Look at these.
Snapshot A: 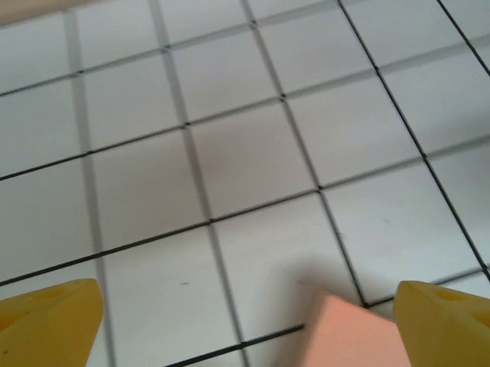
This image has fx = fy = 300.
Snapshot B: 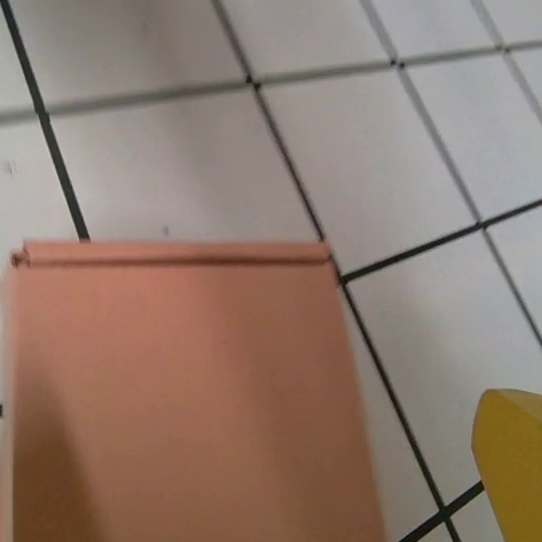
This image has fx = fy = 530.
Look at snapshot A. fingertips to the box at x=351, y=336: 6.7 inches
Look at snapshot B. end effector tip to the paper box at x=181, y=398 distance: 2.1 inches
